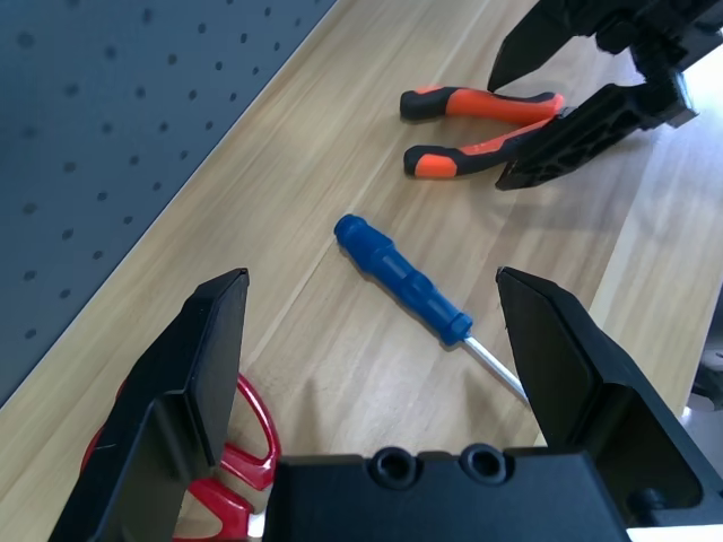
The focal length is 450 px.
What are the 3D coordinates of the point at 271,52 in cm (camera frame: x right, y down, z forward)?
(-5.8, -14.6, 29.1)

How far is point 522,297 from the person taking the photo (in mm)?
114

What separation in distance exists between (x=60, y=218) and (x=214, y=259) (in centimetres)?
7.9

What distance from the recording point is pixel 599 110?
0.607 feet

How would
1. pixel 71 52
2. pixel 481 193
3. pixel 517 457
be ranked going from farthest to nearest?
pixel 481 193 → pixel 71 52 → pixel 517 457

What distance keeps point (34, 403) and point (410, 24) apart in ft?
1.112

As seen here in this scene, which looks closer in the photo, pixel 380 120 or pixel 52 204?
pixel 52 204

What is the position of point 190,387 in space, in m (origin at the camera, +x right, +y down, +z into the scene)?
(-0.031, 0.020, 0.080)

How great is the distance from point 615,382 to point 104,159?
22.8 centimetres

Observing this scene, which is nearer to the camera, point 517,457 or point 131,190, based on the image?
point 517,457

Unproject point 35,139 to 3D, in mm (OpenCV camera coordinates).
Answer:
(-132, -55, 179)

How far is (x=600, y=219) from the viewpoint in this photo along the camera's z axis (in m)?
0.251

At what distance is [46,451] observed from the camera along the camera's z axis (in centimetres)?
22.7

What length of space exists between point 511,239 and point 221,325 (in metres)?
0.194

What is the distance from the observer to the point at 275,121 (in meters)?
0.293

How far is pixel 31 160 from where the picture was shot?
182 mm

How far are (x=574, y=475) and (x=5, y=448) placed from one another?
0.276 metres

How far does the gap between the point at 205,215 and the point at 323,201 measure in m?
0.072

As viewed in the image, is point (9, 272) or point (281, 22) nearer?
point (9, 272)

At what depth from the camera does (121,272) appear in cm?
25.7

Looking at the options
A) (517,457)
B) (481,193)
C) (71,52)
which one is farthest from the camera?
(481,193)

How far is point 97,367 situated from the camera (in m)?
0.240

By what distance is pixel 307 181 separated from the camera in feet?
0.909
